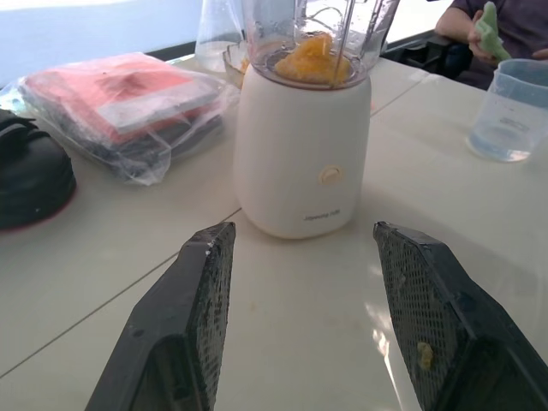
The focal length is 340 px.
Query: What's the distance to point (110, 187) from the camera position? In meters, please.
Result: Depth: 0.400m.
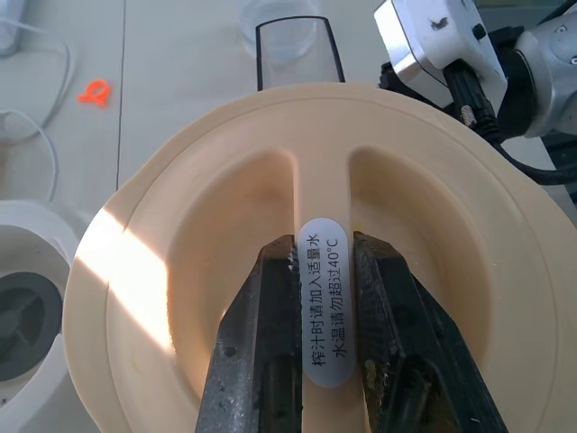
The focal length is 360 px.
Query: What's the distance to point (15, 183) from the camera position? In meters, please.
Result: Depth: 0.315m.
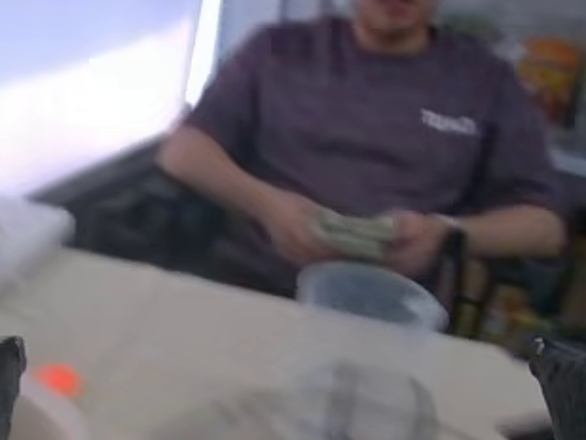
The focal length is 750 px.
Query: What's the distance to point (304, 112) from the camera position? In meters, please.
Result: Depth: 1.141m.
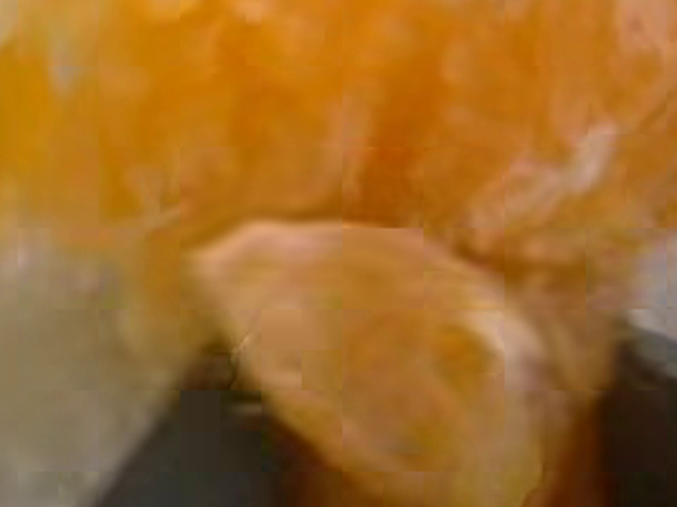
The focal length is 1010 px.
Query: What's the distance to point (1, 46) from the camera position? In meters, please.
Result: Depth: 0.090m.
